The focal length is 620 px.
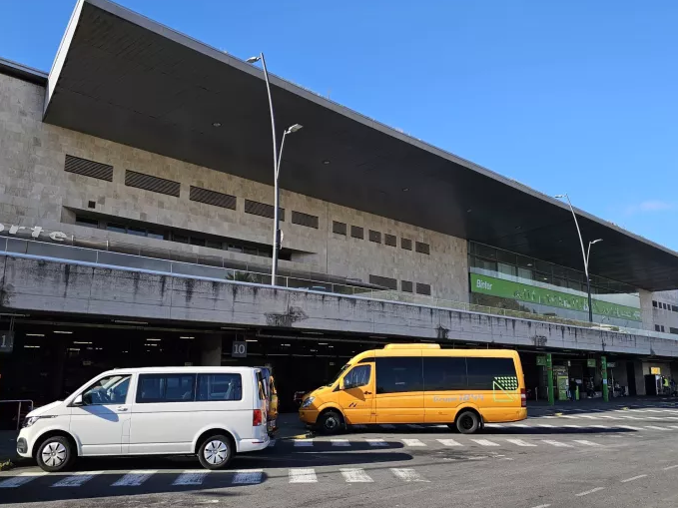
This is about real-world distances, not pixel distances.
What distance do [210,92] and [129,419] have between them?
1894 cm

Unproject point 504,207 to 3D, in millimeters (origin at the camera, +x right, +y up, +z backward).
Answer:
(11889, 3370, -44181)

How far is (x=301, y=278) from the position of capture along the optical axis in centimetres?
2646

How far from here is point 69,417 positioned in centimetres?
1266

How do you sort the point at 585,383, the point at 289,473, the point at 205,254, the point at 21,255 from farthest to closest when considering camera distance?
1. the point at 585,383
2. the point at 205,254
3. the point at 21,255
4. the point at 289,473

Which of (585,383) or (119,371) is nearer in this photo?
(119,371)

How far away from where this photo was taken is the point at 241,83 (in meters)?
27.5

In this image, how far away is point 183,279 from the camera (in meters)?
22.0

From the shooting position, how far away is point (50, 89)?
29255mm

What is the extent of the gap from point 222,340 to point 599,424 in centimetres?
1632

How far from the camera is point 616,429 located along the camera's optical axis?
22579mm

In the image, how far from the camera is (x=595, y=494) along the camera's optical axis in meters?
9.85

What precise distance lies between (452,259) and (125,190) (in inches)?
1117

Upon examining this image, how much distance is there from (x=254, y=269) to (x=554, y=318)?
21.9 meters

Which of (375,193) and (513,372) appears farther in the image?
(375,193)

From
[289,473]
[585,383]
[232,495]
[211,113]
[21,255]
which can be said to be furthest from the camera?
[585,383]

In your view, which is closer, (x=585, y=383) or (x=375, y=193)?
(x=375, y=193)

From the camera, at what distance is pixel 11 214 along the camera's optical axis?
2974 cm

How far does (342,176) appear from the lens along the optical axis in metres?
38.3

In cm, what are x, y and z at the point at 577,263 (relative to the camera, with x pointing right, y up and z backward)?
(2400, -99, -6196)

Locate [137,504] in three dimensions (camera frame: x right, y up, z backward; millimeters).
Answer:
(-2967, -3688, -9466)

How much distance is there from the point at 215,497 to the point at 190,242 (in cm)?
2847

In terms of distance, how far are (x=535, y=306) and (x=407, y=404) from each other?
1493 inches
